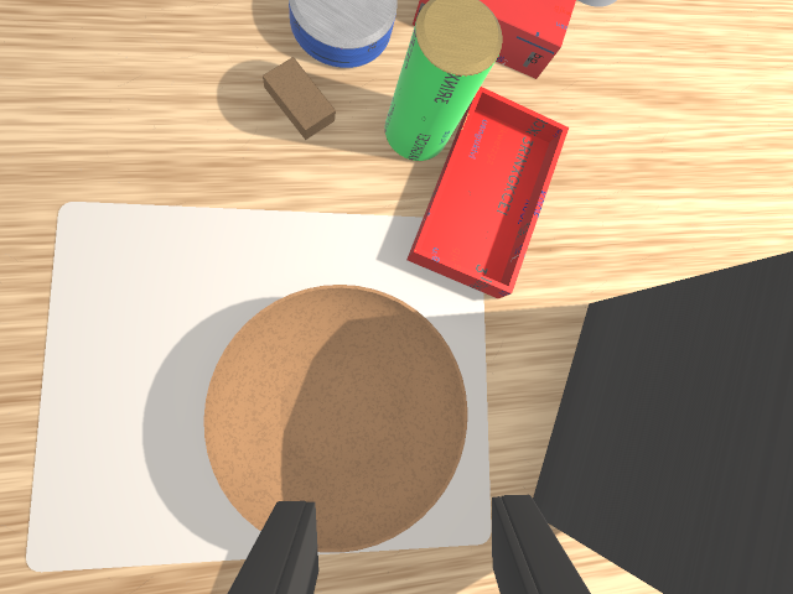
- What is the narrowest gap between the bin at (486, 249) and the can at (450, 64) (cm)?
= 0.5
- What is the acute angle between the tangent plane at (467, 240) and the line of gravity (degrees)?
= 90
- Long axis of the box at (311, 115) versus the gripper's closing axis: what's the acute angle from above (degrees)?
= 53
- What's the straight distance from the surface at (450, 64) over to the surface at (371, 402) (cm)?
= 23.6
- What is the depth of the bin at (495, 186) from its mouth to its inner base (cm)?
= 2.5
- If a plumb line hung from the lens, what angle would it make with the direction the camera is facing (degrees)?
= 13
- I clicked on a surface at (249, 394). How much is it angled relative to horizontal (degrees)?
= 38
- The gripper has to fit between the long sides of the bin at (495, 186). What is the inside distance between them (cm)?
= 7.3
